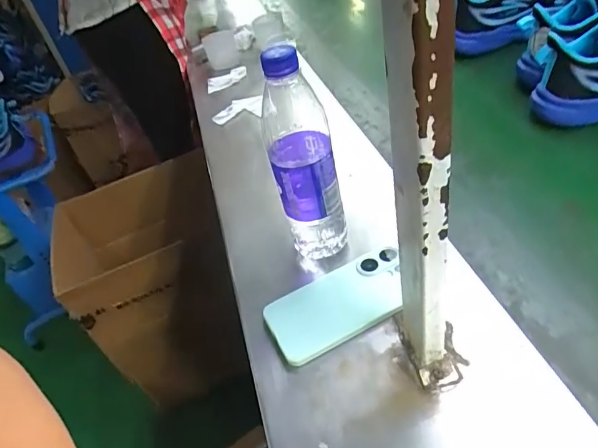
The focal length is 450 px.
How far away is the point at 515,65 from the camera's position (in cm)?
72.2

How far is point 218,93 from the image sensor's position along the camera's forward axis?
2.971ft

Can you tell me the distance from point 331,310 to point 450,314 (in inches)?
4.35

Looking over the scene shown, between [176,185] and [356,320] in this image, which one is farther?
[176,185]

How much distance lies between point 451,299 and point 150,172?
0.893 metres

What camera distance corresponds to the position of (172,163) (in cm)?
112.0

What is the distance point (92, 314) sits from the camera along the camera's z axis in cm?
89.5

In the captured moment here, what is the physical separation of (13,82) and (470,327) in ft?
5.300

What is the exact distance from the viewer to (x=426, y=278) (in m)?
0.314

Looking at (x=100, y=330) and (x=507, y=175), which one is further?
(x=100, y=330)

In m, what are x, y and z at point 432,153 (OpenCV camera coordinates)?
(0.071, -0.038, 0.243)

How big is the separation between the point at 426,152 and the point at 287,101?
205mm

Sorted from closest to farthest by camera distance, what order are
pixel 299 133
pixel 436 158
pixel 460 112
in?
pixel 436 158
pixel 299 133
pixel 460 112

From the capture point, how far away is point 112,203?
3.777 feet

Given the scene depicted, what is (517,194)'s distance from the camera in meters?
0.542

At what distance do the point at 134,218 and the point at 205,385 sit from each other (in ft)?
1.546

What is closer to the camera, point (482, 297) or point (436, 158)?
point (436, 158)

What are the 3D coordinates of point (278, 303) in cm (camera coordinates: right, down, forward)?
(-2.1, 8.1, 46.4)

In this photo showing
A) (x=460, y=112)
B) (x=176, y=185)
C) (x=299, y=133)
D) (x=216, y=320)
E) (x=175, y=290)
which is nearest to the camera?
(x=299, y=133)

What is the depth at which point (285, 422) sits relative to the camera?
38.4 centimetres

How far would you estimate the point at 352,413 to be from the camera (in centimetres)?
37.3

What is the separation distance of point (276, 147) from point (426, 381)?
0.868 ft

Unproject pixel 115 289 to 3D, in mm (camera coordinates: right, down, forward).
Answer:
(-368, 132, 914)
